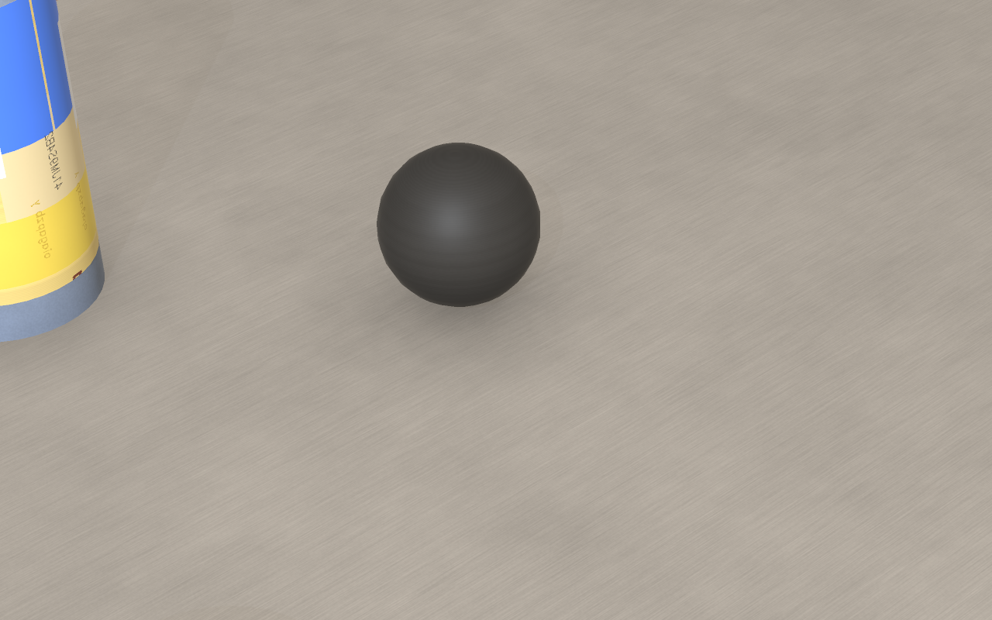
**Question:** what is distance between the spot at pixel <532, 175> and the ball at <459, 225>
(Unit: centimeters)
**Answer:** 11.4 cm

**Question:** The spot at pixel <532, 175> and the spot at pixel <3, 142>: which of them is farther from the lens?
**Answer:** The spot at pixel <532, 175>

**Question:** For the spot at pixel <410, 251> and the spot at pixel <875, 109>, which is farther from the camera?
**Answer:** The spot at pixel <875, 109>

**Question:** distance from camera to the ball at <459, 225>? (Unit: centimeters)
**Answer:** 64.7 cm

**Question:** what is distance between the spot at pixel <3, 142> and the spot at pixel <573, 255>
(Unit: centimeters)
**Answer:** 20.6 cm

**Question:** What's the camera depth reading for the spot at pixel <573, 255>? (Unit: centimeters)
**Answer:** 70.9 cm

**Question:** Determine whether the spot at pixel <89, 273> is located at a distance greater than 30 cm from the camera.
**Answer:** Yep

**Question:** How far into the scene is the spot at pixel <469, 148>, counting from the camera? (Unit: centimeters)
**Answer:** 66.4 cm

